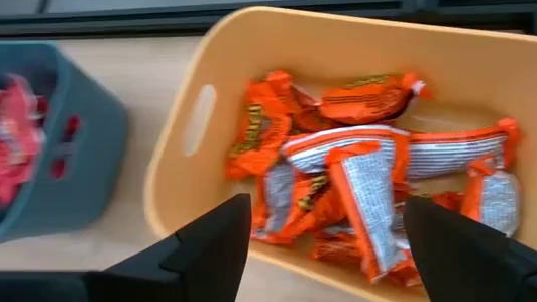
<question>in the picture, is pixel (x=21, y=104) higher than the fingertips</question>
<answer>Yes.</answer>
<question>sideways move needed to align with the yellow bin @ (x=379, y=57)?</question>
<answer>My estimate is 0.036 m to the right.</answer>
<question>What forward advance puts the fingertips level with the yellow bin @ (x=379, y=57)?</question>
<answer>0.107 m from the fingertips.</answer>
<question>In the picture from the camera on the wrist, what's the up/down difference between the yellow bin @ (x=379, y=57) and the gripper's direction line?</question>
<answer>Just 0.038 m up.</answer>
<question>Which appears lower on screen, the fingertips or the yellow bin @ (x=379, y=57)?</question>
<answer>In the image, the fingertips appear lower than the yellow bin @ (x=379, y=57).</answer>
